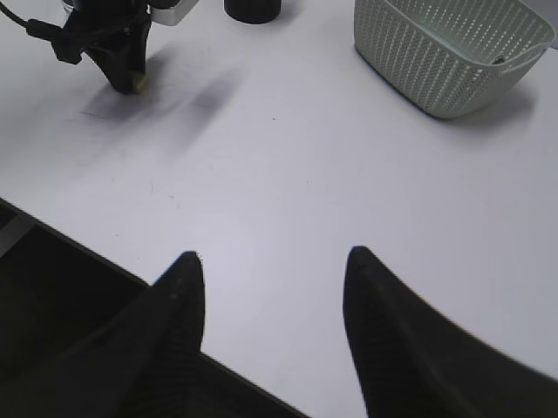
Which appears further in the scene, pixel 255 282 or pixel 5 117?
pixel 5 117

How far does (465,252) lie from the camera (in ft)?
1.29

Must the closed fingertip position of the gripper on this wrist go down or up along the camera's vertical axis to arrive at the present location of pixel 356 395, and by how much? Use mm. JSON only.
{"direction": "down", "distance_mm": 123}

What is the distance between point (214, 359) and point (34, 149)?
26.9 centimetres

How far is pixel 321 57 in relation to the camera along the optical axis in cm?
54.1

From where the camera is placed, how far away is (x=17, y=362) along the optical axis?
97.7 cm

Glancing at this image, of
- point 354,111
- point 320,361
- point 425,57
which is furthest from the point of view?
point 354,111

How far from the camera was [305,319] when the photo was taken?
34.4cm

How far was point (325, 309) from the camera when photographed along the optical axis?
1.148 ft

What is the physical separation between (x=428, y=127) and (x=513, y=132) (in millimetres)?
100

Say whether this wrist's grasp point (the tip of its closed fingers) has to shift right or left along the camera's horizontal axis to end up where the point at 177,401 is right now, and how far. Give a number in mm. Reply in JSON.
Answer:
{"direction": "left", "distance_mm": 21}

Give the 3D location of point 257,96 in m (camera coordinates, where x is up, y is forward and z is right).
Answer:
(0.111, 0.488, -0.027)

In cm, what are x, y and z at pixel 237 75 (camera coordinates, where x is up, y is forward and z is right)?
(14.0, 50.6, -5.1)

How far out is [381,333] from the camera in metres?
0.09

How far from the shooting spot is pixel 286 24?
1.882ft

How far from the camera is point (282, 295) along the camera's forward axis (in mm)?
353

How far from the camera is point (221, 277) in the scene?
0.36 meters

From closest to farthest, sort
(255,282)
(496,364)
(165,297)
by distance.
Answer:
(496,364) → (165,297) → (255,282)

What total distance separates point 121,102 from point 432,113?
0.34m

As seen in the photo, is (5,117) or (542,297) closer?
(542,297)

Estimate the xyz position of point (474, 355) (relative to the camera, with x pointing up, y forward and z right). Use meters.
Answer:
(-0.027, 0.071, 0.032)

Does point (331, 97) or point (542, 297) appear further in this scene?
point (331, 97)

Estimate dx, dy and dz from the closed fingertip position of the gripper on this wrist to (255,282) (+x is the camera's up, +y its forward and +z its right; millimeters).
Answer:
(-49, 237, -21)

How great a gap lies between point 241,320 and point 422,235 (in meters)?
0.18

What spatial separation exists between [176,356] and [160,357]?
1.3 centimetres

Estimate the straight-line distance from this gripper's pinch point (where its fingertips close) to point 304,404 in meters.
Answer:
0.23

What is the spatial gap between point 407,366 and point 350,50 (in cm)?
53.0
